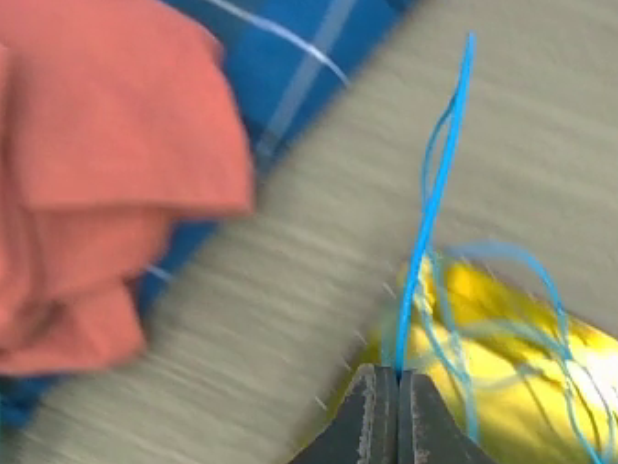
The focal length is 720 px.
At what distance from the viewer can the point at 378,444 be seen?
9.8 cm

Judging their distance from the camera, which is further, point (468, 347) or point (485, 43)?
point (485, 43)

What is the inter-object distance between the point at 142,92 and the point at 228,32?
0.064m

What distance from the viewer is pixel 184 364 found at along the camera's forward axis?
1.106 feet

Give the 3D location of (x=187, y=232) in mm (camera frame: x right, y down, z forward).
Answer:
(-54, 1, 342)

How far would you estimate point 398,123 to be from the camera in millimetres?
374

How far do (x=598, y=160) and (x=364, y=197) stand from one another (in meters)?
0.121

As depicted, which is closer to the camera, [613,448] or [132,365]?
[613,448]

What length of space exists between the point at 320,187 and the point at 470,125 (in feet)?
0.275

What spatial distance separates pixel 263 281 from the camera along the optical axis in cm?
34.8

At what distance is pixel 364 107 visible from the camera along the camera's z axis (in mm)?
380

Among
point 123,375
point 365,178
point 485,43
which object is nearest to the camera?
point 123,375

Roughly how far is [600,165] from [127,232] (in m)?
0.227

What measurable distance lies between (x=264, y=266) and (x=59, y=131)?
0.109 meters

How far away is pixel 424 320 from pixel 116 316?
133 millimetres

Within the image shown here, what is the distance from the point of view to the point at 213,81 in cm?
32.6

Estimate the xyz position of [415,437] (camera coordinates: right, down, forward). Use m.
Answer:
(0.015, 0.029, 0.099)

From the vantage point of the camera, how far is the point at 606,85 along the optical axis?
0.370 meters

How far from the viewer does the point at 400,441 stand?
0.099 m

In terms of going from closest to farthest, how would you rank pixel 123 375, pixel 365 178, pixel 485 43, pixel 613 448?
pixel 613 448, pixel 123 375, pixel 365 178, pixel 485 43

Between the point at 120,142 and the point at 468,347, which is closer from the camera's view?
the point at 120,142

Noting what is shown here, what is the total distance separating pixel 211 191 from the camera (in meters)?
0.317

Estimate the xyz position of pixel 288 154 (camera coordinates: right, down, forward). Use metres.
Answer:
(-0.009, -0.038, 0.373)
